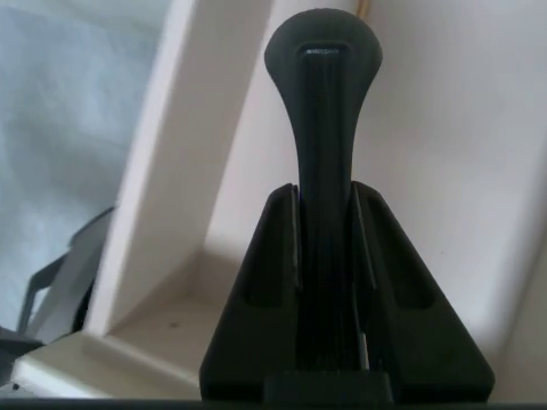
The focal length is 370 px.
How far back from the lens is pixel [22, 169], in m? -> 1.012 metres.
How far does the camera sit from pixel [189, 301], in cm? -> 42.0 centimetres.
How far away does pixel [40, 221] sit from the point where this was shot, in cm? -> 100.3 centimetres.
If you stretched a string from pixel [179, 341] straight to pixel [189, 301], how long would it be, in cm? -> 8.1 centimetres.
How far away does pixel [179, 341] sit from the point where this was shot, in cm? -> 34.1 centimetres.
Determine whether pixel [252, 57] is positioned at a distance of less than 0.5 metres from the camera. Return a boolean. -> True
